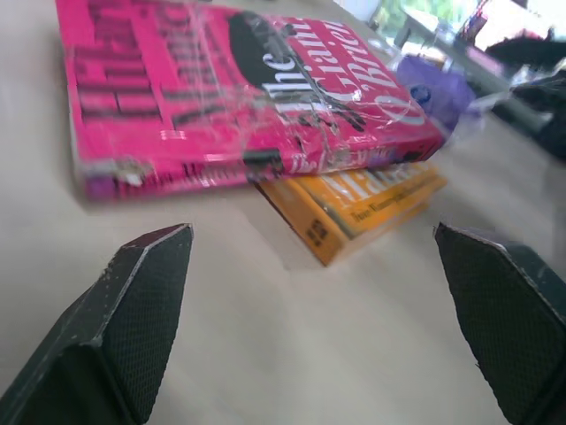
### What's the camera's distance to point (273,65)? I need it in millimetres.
234 millimetres

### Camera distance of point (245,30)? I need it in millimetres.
253 millimetres

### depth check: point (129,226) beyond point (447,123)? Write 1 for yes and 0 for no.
0

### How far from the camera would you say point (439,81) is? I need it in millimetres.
414 millimetres

